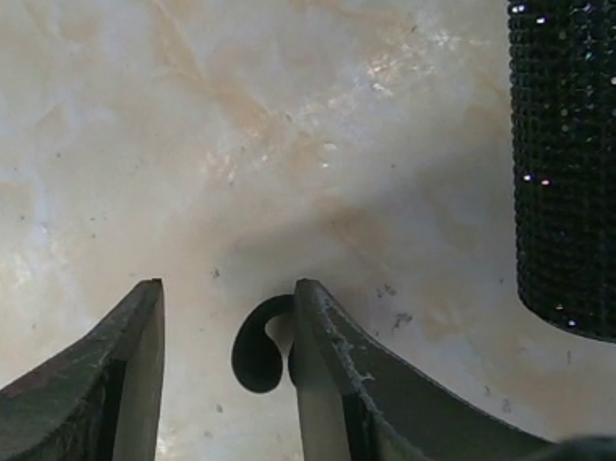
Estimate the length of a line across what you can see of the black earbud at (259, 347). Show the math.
Real size ≈ 2.2 cm
Endpoints: (251, 393), (268, 299)
Size in pixels = √((268 − 251)² + (393 − 299)²) = 96 px
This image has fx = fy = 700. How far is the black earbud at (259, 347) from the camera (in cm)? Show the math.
Depth = focal length × real size / size in pixels = 700 × 2.2 / 96 = 16.0 cm
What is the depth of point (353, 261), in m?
0.156
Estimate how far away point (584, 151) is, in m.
0.104
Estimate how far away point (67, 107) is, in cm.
17.6
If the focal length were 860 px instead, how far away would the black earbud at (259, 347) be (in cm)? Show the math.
Depth = focal length × real size / size in pixels = 860 × 2.2 / 96 = 19.7 cm
